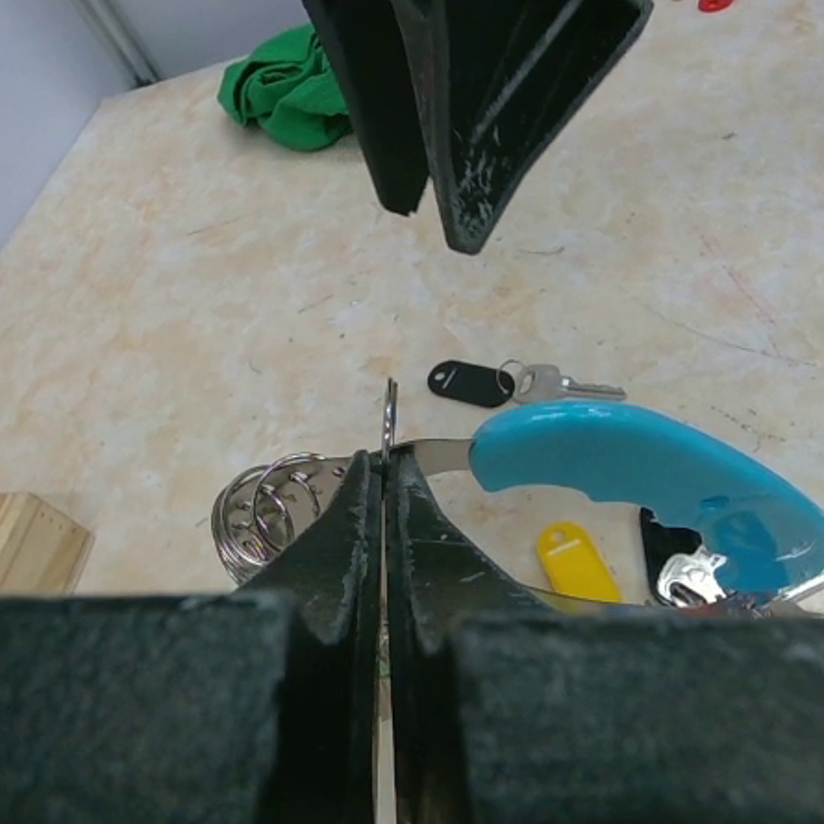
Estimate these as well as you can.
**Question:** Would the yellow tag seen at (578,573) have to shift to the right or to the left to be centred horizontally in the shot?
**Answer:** left

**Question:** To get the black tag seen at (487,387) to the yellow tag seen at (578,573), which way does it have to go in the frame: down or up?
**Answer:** down

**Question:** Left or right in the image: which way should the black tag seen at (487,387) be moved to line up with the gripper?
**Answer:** left

